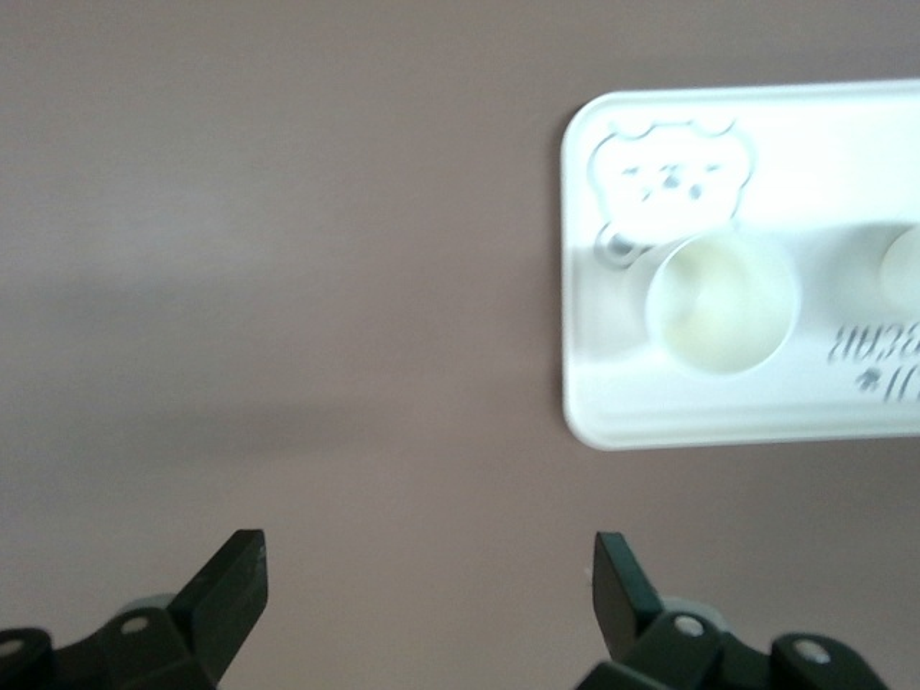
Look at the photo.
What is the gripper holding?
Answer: Nothing; it's open and empty
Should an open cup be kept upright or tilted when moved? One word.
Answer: Upright
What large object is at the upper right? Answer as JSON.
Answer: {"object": "white tray"}
What distance lies between the tray at (805, 143) and the tips of the gripper?
Answer: 0.345 m
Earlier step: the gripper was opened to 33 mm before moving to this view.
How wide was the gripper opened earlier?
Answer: The gripper was opened to 33 mm.
